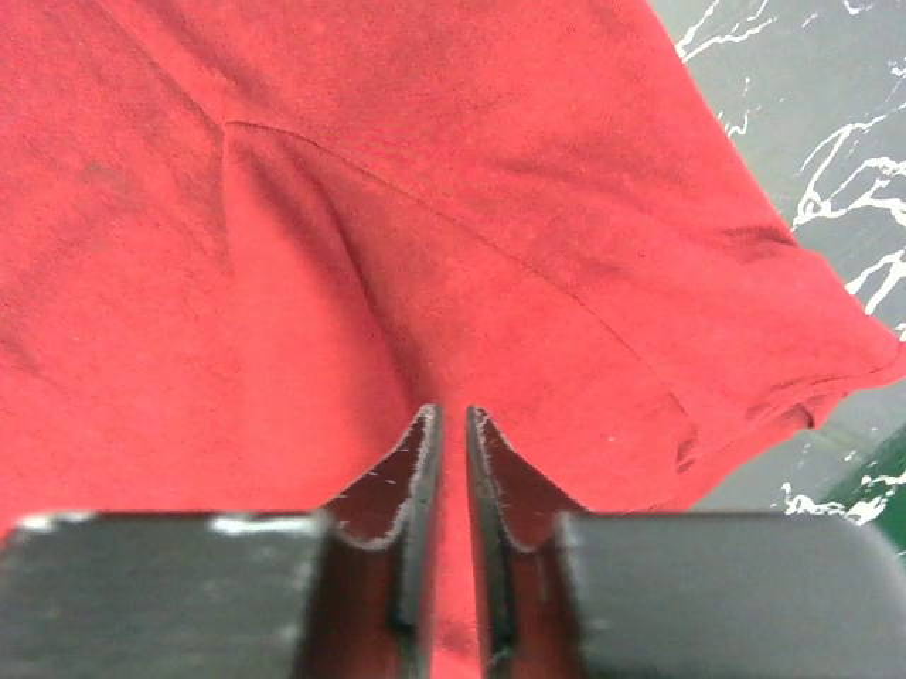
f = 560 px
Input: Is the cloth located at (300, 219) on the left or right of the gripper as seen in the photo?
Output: Left.
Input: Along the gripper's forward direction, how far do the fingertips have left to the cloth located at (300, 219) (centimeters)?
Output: 6.0 cm.
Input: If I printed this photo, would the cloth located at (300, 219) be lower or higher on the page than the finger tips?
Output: Higher.
